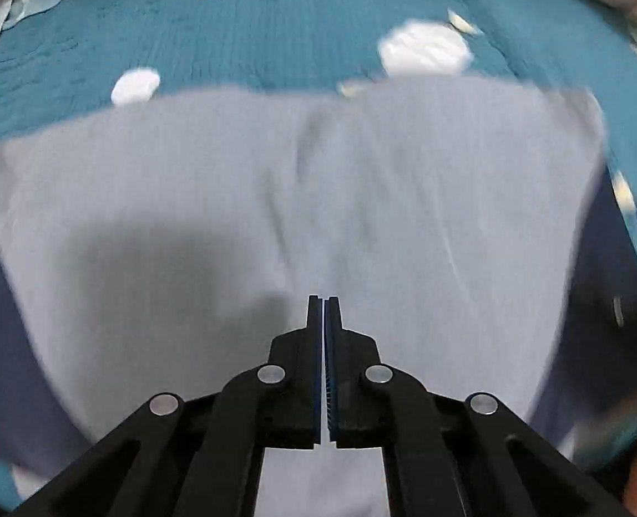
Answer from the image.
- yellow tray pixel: not found
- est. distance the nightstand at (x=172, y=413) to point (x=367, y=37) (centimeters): not in this picture
- can see the grey garment: yes
- foreground pick, the teal bedspread at (x=318, y=13) vs point (x=282, y=113): point (x=282, y=113)
